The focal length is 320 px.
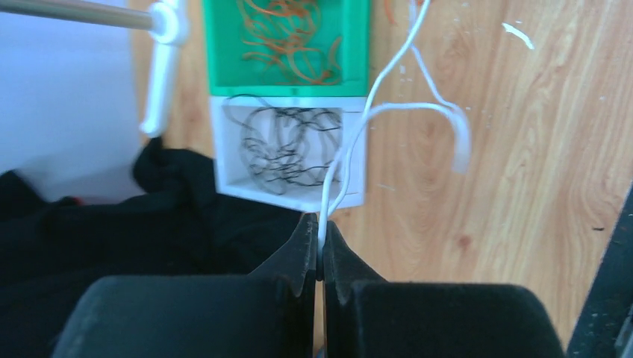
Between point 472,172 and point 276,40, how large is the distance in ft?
0.900

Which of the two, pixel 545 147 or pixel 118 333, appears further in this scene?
pixel 545 147

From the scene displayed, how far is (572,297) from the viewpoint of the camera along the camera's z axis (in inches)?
12.26

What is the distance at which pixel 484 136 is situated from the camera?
316 mm

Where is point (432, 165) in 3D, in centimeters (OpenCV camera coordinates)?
(11.9, -1.8, 34.8)

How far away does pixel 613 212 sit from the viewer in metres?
0.279

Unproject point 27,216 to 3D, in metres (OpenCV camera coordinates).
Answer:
(-0.401, 0.047, 0.433)

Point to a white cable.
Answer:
(403, 107)

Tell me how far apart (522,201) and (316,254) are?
292 mm

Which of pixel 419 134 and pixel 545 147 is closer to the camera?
pixel 545 147

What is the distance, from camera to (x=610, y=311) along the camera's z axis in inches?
12.20

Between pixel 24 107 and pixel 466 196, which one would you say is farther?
pixel 24 107

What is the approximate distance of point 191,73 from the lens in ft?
1.635

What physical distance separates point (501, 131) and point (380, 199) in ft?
0.486

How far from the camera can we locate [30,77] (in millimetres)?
454

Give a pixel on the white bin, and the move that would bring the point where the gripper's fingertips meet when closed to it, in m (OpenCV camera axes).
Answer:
(219, 142), offset (-0.126, -0.068, 0.246)

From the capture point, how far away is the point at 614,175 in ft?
0.895

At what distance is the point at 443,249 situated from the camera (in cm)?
36.5

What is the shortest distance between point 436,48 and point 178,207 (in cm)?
43.6
